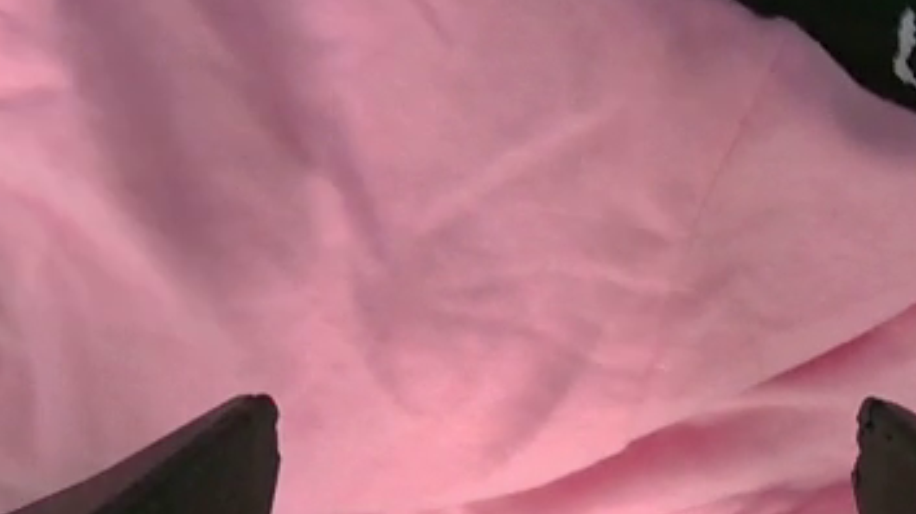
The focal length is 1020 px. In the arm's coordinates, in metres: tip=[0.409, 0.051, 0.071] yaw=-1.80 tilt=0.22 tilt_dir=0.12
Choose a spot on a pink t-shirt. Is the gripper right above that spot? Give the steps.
Pink t-shirt: at (154, 105)
Spot straight below the gripper: (576, 273)
Offset right in the picture ~ -0.065 m
Offset up in the picture ~ 0.033 m
Picture right, in the arm's axes = (cos(yaw), sin(yaw)) = (cos(-1.80), sin(-1.80)) = (-0.227, -0.974)
Picture up, in the arm's axes = (-sin(yaw), cos(yaw)) = (0.974, -0.227)
Move = offset right * picture right + offset up * picture up = -0.065 * (-0.227, -0.974) + 0.033 * (0.974, -0.227) = (0.047, 0.056) m
Target = tip + move = (0.409, 0.051) + (0.047, 0.056) = (0.456, 0.107) m
Distance to move = sqrt(0.047**2 + 0.056**2) = 0.073 m
Lined up (within 0.02 m)? 0.073 >= 0.02, so no
